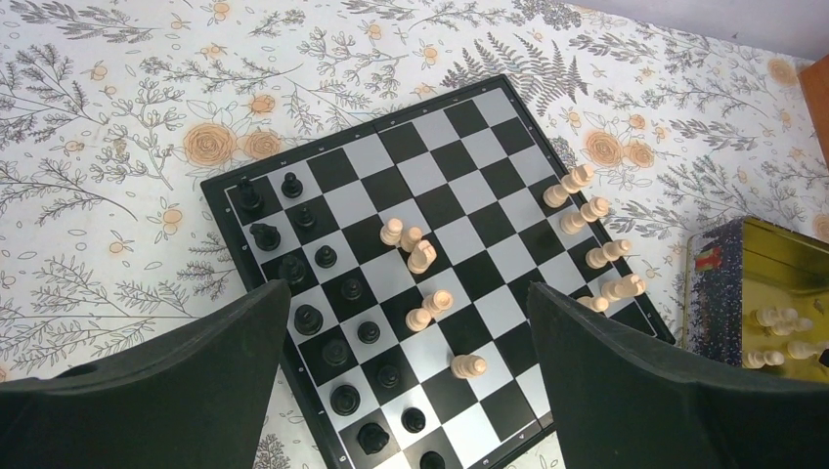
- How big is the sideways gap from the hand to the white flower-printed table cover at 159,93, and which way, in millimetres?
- Best guess: 208 millimetres left.
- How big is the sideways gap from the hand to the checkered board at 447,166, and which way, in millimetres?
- Best guess: 27 millimetres right.
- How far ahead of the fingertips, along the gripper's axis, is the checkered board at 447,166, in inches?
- About 7.5 inches along the axis.
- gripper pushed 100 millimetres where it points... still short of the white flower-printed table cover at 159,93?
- yes
